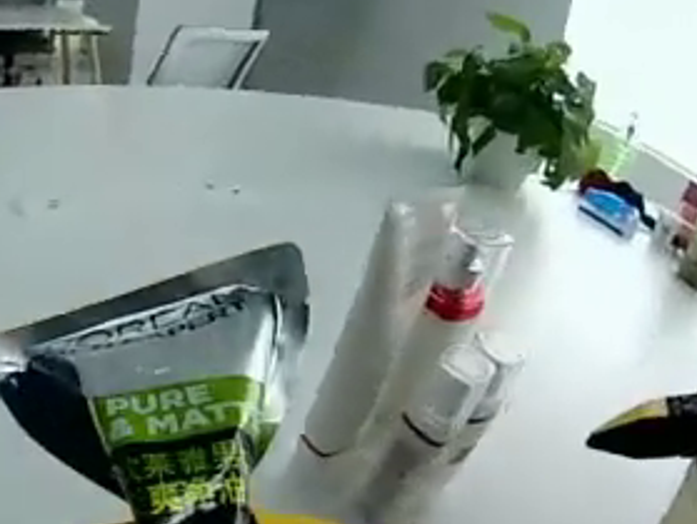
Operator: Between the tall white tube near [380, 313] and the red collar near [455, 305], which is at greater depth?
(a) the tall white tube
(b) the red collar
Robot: b
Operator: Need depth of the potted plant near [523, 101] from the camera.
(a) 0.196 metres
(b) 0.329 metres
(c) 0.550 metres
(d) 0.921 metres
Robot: d
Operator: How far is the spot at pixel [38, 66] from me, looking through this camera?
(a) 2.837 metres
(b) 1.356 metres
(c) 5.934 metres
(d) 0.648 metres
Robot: a
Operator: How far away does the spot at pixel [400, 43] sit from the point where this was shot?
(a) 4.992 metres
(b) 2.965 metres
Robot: b
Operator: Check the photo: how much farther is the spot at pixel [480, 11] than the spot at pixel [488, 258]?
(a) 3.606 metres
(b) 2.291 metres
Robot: b
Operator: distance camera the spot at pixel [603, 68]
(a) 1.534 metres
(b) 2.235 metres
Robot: b
